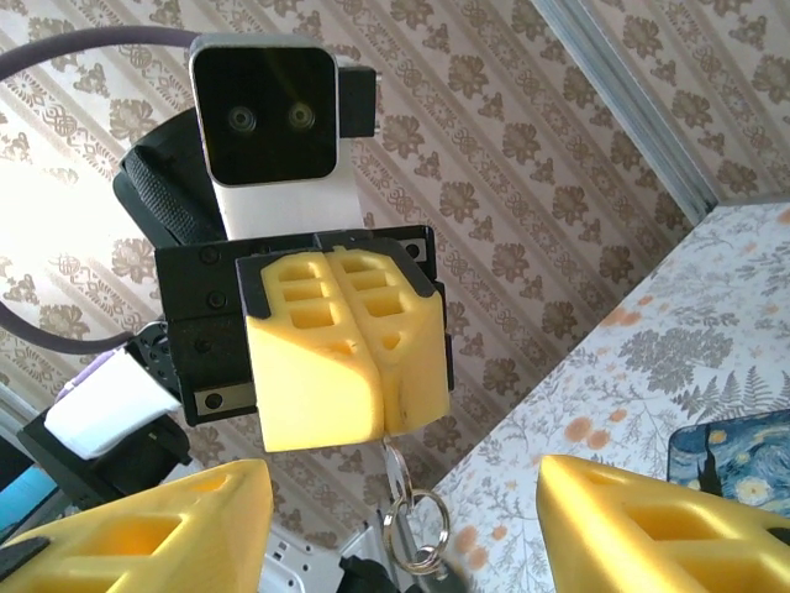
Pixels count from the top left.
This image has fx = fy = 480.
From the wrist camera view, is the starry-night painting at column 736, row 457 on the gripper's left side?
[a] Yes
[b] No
b
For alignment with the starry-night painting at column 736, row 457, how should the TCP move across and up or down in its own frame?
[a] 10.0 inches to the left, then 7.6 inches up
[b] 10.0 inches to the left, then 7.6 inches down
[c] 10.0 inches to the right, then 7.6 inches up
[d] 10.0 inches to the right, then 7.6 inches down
d
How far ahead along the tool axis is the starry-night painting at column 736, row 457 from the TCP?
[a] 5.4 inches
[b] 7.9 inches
b
